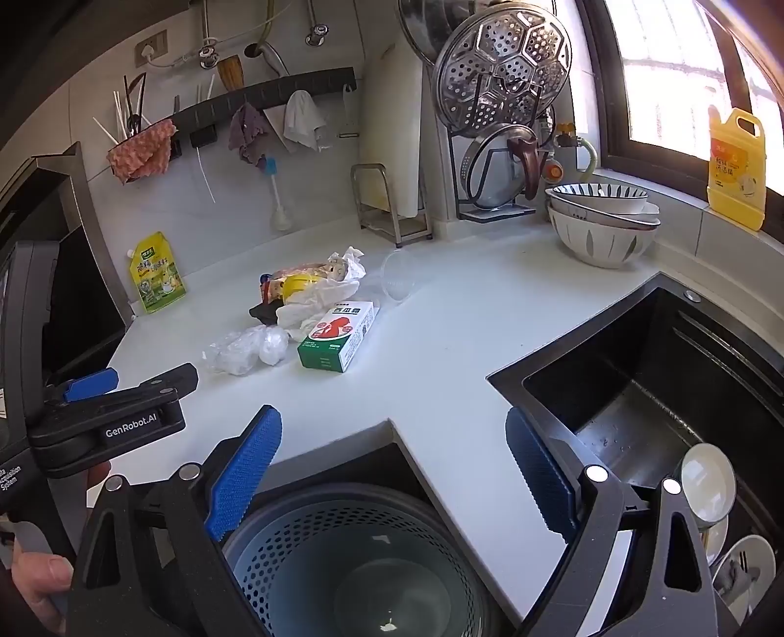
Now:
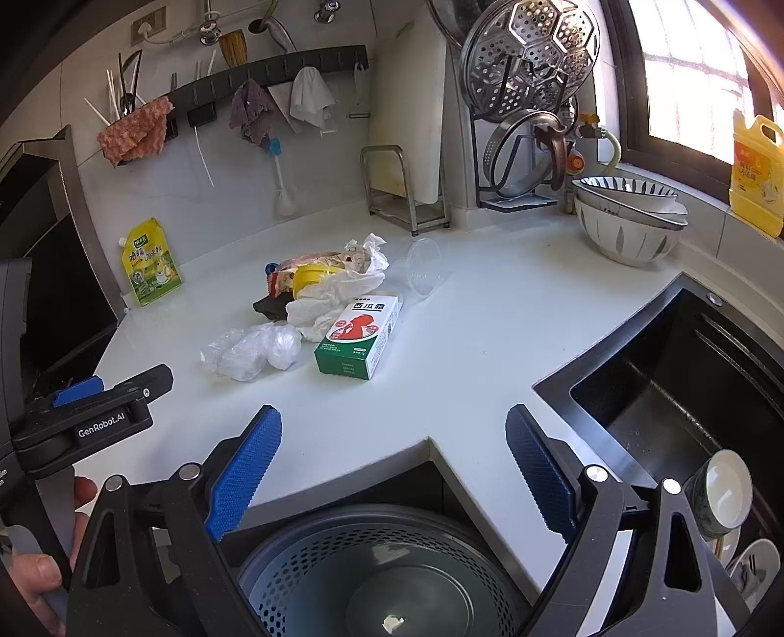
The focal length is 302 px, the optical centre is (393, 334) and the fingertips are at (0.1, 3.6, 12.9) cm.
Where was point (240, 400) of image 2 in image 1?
[234, 391]
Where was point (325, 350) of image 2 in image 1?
[306, 347]
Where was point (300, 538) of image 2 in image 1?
[282, 513]
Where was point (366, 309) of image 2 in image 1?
[344, 313]
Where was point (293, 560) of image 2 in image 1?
[276, 537]
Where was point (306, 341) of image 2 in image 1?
[293, 341]
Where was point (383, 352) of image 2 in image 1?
[358, 349]
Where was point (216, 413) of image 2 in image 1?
[215, 405]
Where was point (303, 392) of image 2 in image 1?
[289, 384]
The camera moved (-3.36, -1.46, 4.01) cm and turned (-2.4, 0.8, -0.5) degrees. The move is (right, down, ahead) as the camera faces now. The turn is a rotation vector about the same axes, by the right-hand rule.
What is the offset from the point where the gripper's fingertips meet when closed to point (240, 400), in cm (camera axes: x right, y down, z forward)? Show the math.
Match in image 1: (234, 391)
Lens distortion: significant, but it mostly cancels in the depth
Without the rotation = (234, 391) rotated by (2.4, -0.8, 0.5) degrees = (229, 377)
Disparity in y = 377 - 400 = -23 px
Pixels from centre = 377 - 334 = 43 px
Depth = (focal length × move down - pixels from centre × move ahead) / disparity = (302 × (-1.46) - 43 × 4.01) / (-23) = (-440.92 - 172.43) / (-23) = -613.35 / (-23) = 26.7 cm
Right of the camera ≈ -15.2 cm
Down from the camera ≈ 6.5 cm
Offset = (right, down, depth) - fingertips = (-15.2, 6.5, 26.7) - (0.1, 3.6, 12.9) = (-15.3, 2.9, 13.8) cm
Between the fingers? no
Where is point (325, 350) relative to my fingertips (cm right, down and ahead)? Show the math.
Match in image 1: (306, 347)
Lens distortion: small
Without the rotation = (306, 347) rotated by (2.4, -0.8, 0.5) degrees = (301, 334)
Disparity in x = 301 - 325 = -24 px
Pixels from centre = 301 - 393 = -92 px
Depth = (focal length × move right - pixels from centre × move ahead) / disparity = (302 × (-3.36) - (-92) × 4.01) / (-24) = (-1014.72 - (-368.92)) / (-24) = -645.8 / (-24) = 26.9 cm
Right of the camera = (x - centre x) × depth / focal length = (325 - 393) × 26.9 / 302 = -6.1 cm
Down from the camera = (y - centre y) × depth / focal length = (350 - 334) × 26.9 / 302 = 1.4 cm
Offset = (right, down, depth) - fingertips = (-6.1, 1.4, 26.9) - (0.1, 3.6, 12.9) = (-6.2, -2.2, 14.0) cm
Between the fingers? no
